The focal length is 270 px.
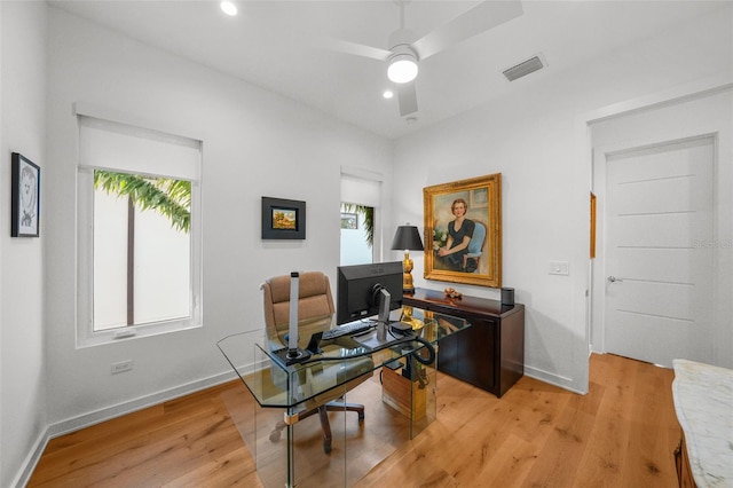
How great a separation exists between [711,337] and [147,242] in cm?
522

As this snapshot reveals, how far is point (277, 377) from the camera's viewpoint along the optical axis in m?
1.41

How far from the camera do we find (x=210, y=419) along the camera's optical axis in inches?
82.0

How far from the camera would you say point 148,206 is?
2361 millimetres

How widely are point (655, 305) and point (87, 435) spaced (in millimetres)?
5143

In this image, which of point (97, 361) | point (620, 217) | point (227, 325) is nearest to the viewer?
point (97, 361)

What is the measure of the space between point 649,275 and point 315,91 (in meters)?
4.08

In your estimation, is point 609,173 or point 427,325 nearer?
point 427,325

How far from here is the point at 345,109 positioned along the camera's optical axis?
3264 mm

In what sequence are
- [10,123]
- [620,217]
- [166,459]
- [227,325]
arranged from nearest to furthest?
1. [10,123]
2. [166,459]
3. [227,325]
4. [620,217]

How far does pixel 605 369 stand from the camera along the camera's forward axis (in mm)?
2873

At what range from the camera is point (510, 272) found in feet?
9.63

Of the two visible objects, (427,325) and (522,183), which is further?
(522,183)

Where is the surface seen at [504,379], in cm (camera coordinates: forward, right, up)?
(245, 124, -122)

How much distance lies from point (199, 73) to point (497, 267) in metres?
3.49

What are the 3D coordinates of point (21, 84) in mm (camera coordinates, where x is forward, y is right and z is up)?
(1506, -1905, 882)

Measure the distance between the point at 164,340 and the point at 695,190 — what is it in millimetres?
5028

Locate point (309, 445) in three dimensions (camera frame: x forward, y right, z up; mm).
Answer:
(1779, -370, -1311)

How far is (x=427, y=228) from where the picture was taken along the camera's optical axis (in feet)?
11.9

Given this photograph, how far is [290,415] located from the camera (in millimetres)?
1232

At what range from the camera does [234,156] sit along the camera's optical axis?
2.67 metres

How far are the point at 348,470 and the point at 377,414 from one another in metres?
0.54

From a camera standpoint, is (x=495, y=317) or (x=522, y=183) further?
(x=522, y=183)
